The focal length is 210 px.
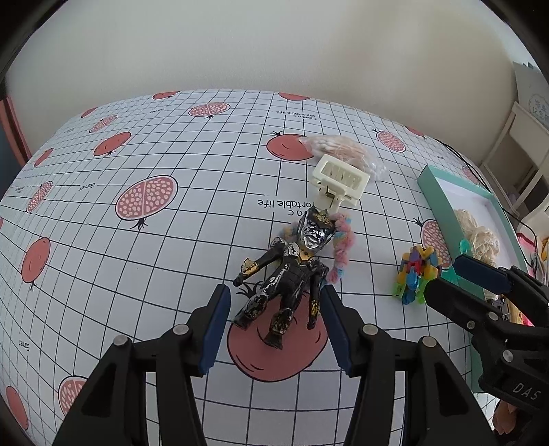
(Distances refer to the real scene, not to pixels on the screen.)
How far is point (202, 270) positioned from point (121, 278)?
7.2cm

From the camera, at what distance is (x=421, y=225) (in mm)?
198

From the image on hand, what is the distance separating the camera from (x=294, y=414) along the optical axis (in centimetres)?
9.8

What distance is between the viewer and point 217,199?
18.8 centimetres

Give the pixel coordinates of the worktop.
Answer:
[171, 240]

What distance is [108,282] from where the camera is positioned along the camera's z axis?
132 millimetres

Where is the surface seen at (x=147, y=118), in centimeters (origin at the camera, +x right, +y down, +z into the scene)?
(-22.7, -21.1, 28.7)

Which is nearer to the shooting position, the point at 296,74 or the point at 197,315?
the point at 197,315

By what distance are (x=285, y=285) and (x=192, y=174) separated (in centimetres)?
15.8

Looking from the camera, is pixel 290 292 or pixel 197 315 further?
pixel 290 292

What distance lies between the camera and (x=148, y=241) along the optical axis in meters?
0.16

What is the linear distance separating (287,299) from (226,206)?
104 mm

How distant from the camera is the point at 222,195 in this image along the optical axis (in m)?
0.19

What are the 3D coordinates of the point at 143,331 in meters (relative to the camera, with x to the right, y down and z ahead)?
(-0.092, 0.068, 0.117)

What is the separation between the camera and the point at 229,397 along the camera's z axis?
0.334 feet

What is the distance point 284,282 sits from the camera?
122mm

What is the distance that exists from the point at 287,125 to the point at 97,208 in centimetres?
27.6
